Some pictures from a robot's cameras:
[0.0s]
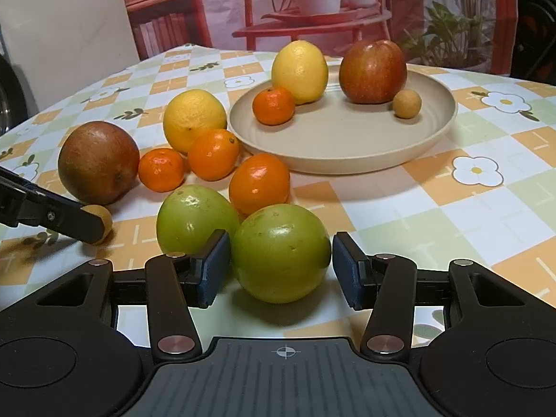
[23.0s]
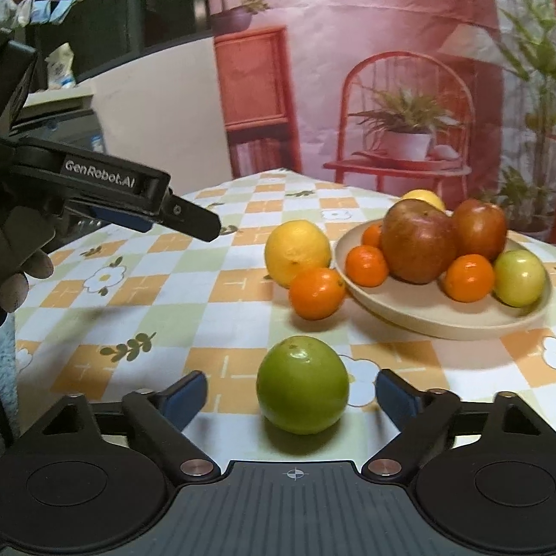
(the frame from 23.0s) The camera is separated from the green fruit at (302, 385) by 133 mm.
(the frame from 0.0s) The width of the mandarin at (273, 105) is 38 mm.
